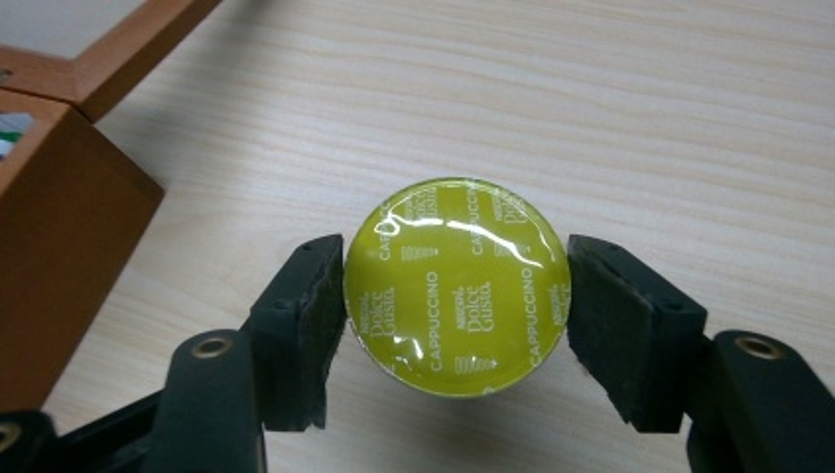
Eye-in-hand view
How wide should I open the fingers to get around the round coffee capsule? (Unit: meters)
0.046

